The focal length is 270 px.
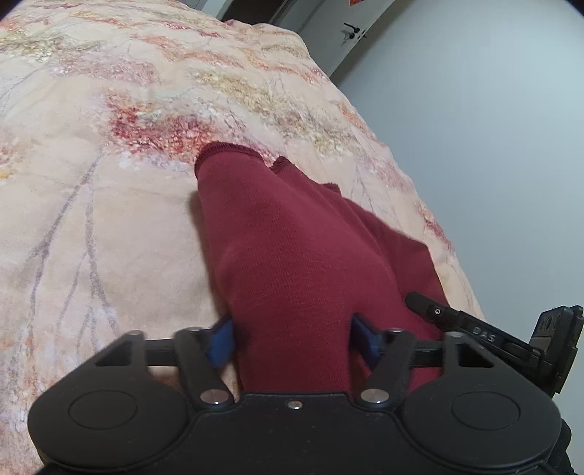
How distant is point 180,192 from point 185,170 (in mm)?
34

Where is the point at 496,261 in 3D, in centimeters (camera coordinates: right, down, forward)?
(102.3, 4.6, 113.8)

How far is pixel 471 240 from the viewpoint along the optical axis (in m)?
1.266

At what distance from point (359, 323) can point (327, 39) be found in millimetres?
2525

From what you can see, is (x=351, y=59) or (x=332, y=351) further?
(x=351, y=59)

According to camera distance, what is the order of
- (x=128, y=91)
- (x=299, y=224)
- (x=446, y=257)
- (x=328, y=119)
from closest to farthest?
(x=299, y=224) < (x=128, y=91) < (x=446, y=257) < (x=328, y=119)

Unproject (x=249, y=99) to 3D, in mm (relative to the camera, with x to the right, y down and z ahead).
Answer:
(-79, -254, 402)

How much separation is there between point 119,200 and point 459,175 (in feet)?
5.369

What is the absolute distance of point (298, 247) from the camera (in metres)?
0.145

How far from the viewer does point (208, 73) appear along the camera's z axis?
0.381 metres

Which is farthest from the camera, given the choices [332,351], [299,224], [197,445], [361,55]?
[361,55]

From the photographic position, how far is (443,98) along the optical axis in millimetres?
1413

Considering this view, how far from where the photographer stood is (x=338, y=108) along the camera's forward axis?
0.623m

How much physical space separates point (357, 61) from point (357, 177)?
92.16 inches

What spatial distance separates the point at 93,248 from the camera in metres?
0.143

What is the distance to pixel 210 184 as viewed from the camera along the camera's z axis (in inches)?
6.85

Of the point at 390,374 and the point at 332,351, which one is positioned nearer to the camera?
the point at 390,374

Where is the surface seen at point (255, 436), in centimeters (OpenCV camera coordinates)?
(-0.8, 3.8, 4.7)

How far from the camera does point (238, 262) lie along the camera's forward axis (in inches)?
5.67

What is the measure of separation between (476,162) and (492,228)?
0.391 metres

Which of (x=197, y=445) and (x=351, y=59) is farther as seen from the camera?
(x=351, y=59)

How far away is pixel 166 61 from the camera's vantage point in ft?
1.136

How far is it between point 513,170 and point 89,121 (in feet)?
5.345
